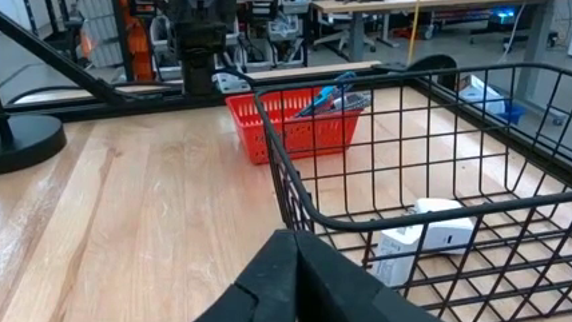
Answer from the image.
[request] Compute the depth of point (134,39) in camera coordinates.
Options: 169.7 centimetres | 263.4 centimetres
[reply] 263.4 centimetres
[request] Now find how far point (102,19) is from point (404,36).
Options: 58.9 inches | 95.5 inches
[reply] 95.5 inches
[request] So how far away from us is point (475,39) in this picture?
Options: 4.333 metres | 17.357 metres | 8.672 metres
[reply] 4.333 metres
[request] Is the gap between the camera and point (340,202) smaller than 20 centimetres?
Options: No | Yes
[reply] No
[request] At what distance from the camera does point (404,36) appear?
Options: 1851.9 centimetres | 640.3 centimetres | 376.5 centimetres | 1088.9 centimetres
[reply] 376.5 centimetres
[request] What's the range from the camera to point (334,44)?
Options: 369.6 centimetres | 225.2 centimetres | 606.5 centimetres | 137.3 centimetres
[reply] 369.6 centimetres
